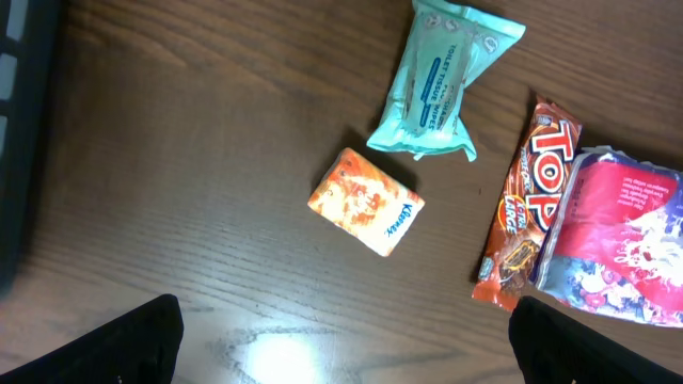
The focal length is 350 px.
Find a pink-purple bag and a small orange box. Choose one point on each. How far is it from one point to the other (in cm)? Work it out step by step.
Pink-purple bag: pixel (625, 235), depth ≈ 25.2 cm
Small orange box: pixel (366, 201), depth ≈ 25.6 cm
Offset in the image plane ≈ 19.2 cm
Depth offset = 25.6 - 25.2 = 0.4 cm
Distance = √(offset in the image plane² + depth offset²) = √(19.2² + 0.4²) = 19.2 cm
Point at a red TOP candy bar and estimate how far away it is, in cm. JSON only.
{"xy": [529, 203], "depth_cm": 28.6}
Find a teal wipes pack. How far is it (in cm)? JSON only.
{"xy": [440, 79], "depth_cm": 24.3}
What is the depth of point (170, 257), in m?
0.27
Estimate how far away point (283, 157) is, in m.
0.28
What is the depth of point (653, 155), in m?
0.32
